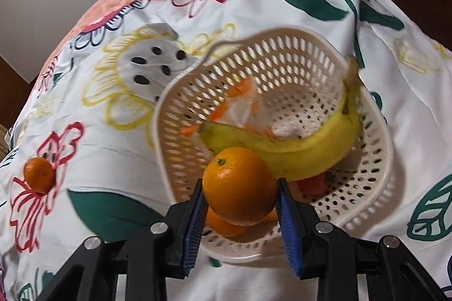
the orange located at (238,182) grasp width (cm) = 3.3
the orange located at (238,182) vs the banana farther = banana
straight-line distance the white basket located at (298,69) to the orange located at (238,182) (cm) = 14.6
